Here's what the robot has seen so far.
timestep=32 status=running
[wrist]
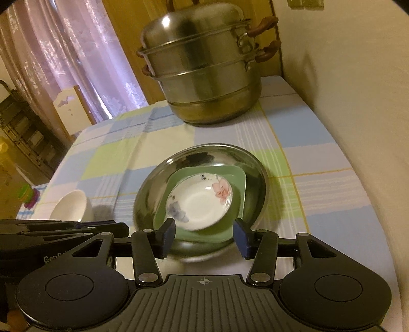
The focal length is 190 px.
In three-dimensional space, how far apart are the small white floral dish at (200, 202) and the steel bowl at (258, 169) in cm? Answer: about 10.6 centimetres
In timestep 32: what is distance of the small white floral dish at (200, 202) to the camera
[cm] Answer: about 30.5 centimetres
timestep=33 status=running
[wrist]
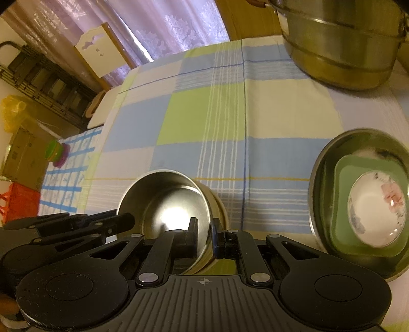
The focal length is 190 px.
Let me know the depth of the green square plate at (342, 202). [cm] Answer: about 20.9 centimetres
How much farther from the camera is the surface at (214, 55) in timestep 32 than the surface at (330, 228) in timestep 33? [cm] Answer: 11.5 centimetres
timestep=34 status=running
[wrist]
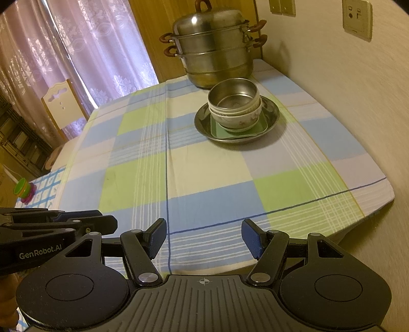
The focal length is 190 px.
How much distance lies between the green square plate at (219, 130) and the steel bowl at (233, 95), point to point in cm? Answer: about 9.6 centimetres
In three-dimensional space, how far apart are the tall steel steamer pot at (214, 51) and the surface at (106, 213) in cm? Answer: about 55.8 centimetres
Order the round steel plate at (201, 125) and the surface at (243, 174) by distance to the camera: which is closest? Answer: the surface at (243, 174)
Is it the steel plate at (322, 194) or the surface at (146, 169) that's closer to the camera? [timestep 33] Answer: the steel plate at (322, 194)
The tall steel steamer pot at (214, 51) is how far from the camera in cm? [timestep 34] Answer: about 51.0 centimetres
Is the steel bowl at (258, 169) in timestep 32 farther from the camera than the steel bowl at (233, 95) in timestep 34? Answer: no
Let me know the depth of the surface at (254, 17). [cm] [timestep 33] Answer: about 36.1 centimetres
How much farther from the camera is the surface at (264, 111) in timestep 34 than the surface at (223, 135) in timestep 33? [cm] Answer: 13.5 centimetres
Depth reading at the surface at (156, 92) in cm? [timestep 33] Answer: about 45.2 centimetres
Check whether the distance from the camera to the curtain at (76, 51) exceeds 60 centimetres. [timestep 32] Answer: yes
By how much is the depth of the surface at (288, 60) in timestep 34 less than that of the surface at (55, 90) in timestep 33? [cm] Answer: 87.0 centimetres
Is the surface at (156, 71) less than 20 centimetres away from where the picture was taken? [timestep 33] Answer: no
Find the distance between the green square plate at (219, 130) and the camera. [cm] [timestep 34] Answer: about 47.3 centimetres
